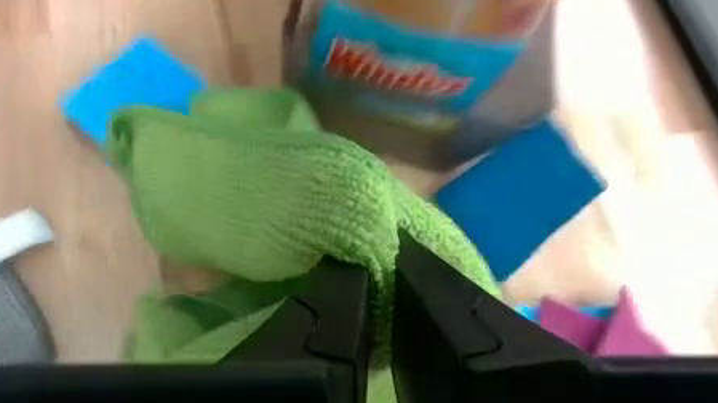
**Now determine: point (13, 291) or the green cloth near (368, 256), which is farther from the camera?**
point (13, 291)

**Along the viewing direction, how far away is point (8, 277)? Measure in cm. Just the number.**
24.4

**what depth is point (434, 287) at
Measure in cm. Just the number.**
7.9

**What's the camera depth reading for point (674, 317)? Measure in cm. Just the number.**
33.4

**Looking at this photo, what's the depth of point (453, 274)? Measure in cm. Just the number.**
8.4

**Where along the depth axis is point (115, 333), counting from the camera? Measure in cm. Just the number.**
25.5

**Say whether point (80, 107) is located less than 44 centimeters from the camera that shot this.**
Yep.

